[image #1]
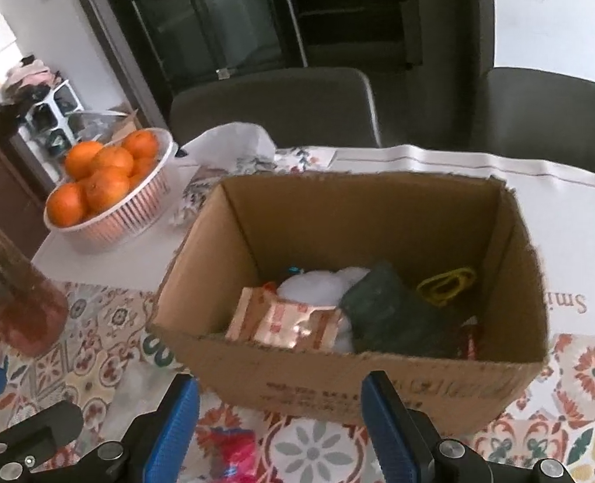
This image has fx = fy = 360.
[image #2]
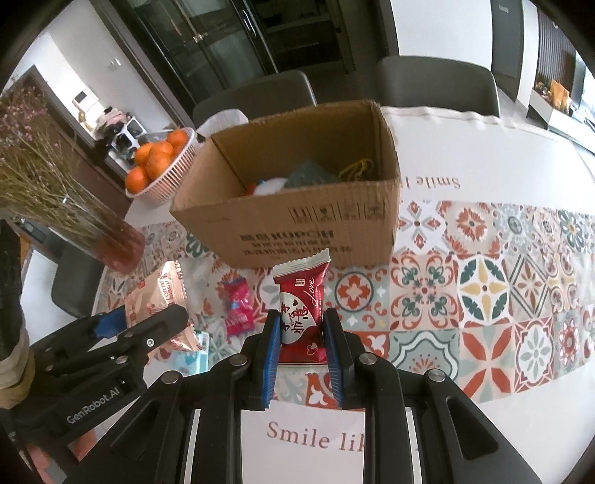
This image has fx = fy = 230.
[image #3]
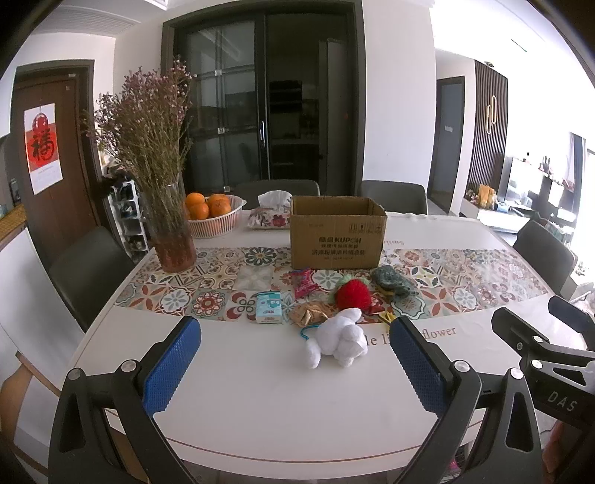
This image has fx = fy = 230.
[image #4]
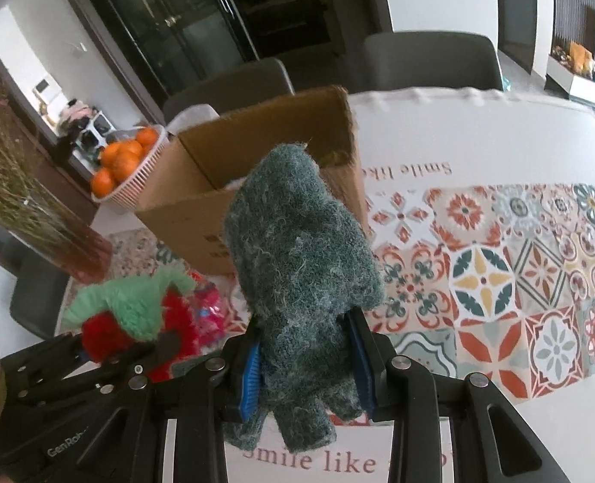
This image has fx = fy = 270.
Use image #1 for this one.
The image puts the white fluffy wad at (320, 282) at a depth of 31 cm.
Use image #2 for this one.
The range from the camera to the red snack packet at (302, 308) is 11 cm.
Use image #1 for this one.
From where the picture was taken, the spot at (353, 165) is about 52 cm away.
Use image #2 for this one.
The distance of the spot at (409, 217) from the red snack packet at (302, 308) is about 26 cm.
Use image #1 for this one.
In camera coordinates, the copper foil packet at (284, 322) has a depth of 25 cm.
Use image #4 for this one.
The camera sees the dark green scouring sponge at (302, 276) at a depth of 9 cm.
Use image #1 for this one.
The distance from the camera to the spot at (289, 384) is 22 cm.
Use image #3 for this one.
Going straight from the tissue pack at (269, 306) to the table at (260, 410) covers 21 cm.
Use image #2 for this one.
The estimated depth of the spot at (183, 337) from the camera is 14 cm.
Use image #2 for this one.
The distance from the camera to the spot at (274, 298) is 31 cm.
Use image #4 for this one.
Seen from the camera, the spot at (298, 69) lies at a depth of 225 cm.
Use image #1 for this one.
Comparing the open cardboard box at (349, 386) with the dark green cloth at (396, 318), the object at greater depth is the dark green cloth.
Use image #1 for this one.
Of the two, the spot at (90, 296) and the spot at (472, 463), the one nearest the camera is the spot at (472, 463).
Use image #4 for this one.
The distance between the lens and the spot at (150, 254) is 44 cm.
